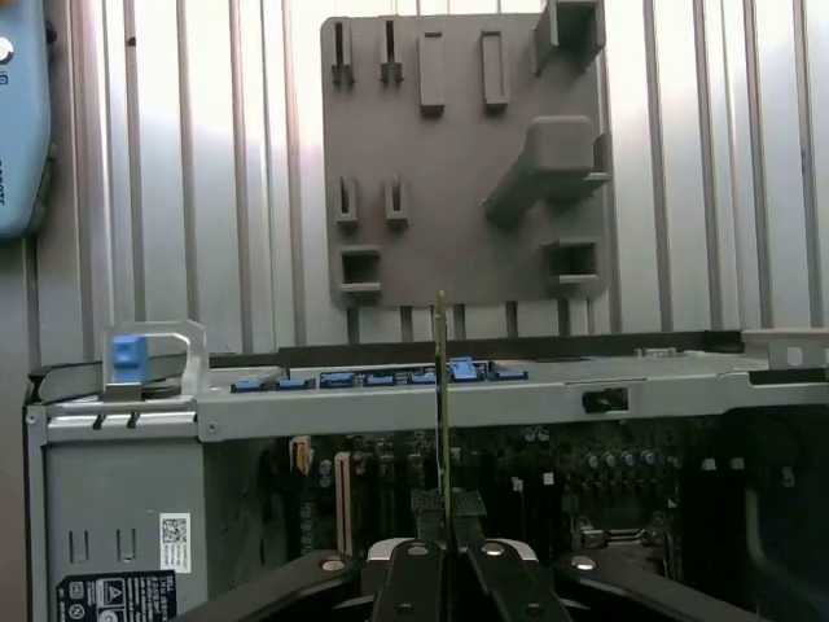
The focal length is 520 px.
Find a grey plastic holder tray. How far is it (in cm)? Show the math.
Location: (468, 149)
Edge pixels: (326, 159), (608, 148)
Size in the image = √((608 − 326)² + (159 − 148)²) = 282 px
Physical size ≈ 20.2 cm
Distance = focal length × physical size ÷ size in the image = 520 × 20.2 ÷ 282 = 37.2 cm
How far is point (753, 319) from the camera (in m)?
0.391
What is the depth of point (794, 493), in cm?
32.5
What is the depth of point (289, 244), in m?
0.383
